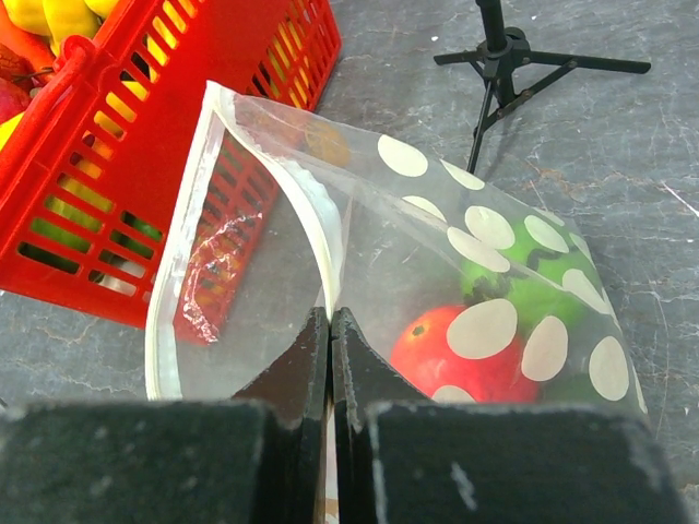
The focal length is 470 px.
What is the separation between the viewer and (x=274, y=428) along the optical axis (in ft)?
0.127

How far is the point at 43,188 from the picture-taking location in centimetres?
25.8

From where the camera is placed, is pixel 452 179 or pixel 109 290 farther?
pixel 109 290

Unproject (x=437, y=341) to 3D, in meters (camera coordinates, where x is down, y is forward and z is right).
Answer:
(0.030, 0.182, 0.034)

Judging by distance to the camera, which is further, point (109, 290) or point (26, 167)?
point (109, 290)

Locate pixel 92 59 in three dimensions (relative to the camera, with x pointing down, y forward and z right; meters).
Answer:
(-0.118, 0.269, -0.150)

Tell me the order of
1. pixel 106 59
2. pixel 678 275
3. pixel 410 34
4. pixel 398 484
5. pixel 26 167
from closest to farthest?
pixel 398 484
pixel 26 167
pixel 106 59
pixel 678 275
pixel 410 34

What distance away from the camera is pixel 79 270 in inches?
11.77

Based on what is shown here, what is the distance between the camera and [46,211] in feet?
0.878

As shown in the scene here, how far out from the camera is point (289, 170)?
0.509 feet

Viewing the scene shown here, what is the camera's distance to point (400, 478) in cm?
3.1

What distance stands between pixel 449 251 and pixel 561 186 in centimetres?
22.1

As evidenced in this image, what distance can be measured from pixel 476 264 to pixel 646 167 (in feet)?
0.769

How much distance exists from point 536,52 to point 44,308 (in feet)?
1.995

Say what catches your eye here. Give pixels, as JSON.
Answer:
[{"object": "zipper", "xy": [180, 235]}]

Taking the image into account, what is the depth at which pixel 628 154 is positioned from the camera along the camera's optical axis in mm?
362

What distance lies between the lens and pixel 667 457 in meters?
0.274

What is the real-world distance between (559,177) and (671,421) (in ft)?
0.619
